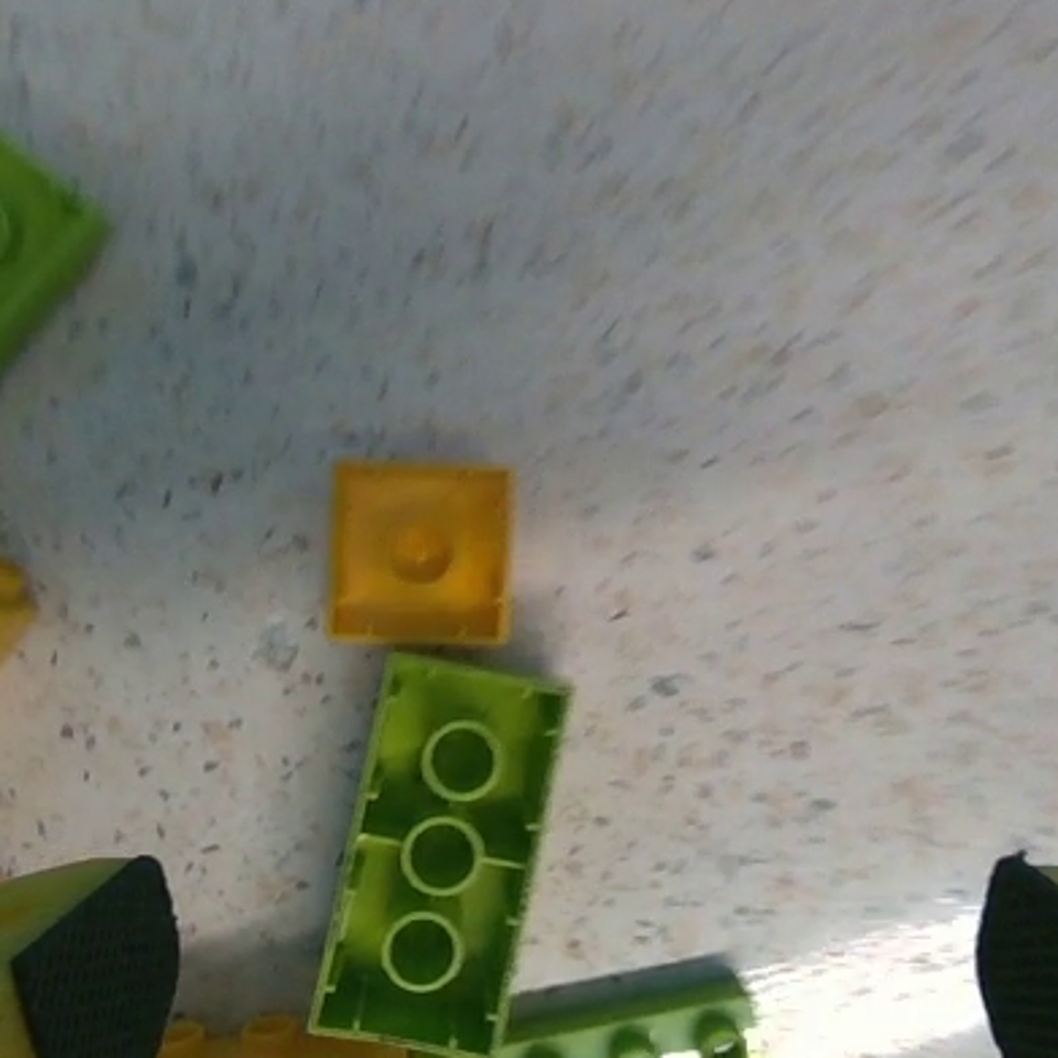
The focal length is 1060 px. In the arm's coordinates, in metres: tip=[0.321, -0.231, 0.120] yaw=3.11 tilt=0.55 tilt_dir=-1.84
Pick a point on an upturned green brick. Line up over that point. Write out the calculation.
Upturned green brick: pixel (442, 851)
Going straight down, the gripper lands at: (508, 762)
Gap right in the image ~ -0.011 m
Gap up in the image ~ -0.014 m
Image right, in the arm's axes = (cos(yaw), sin(yaw)) = (cos(3.11), sin(3.11)) = (-1.000, 0.032)
Image up, in the arm's axes = (-sin(yaw), cos(yaw)) = (-0.032, -1.000)
Move = gap right * image right + gap up * image up = -0.011 * (-1.000, 0.032) + (-0.014) * (-0.032, -1.000) = (0.011, 0.014) m
New position = tip + move = (0.321, -0.231) + (0.011, 0.014) = (0.332, -0.217) m
Distance to move = sqrt(0.011**2 + 0.014**2) = 0.018 m
Lined up before the move (within 0.02 m)? 0.018 < 0.02, so yes
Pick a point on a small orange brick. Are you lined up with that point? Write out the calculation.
Small orange brick: pixel (420, 550)
Going straight down, the gripper lands at: (508, 762)
Gap right in the image ~ -0.015 m
Gap up in the image ~ 0.037 m
Image right, in the arm's axes = (cos(yaw), sin(yaw)) = (cos(3.11), sin(3.11)) = (-1.000, 0.032)
Image up, in the arm's axes = (-sin(yaw), cos(yaw)) = (-0.032, -1.000)
Move = gap right * image right + gap up * image up = -0.015 * (-1.000, 0.032) + 0.037 * (-0.032, -1.000) = (0.014, -0.037) m
New position = tip + move = (0.321, -0.231) + (0.014, -0.037) = (0.335, -0.268) m
Distance to move = sqrt(0.014**2 + (-0.037)**2) = 0.040 m
Lined up (within 0.02 m)? 0.040 >= 0.02, so no
